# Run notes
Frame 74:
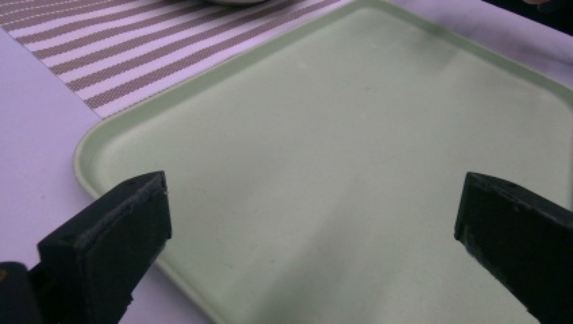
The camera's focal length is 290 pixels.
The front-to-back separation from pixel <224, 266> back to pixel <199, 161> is 1.4 in.
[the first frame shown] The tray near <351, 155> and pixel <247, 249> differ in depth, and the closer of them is pixel <247, 249>.
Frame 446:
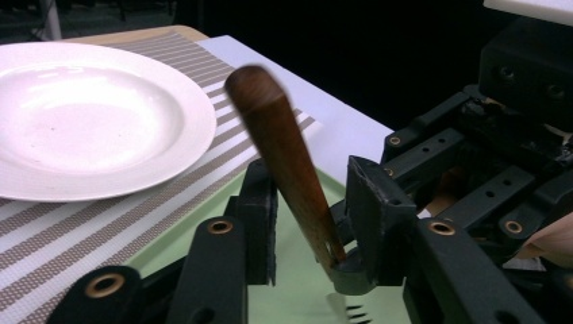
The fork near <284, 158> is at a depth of 2.9 in.
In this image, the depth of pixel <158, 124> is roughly 11.5 in.
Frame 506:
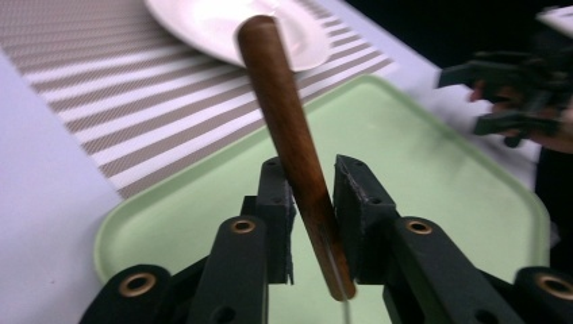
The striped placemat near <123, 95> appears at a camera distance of 9.4 in.
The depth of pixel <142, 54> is 11.0 in.
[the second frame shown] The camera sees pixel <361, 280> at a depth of 4.4 in.
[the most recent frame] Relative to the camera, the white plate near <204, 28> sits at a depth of 13.2 in.
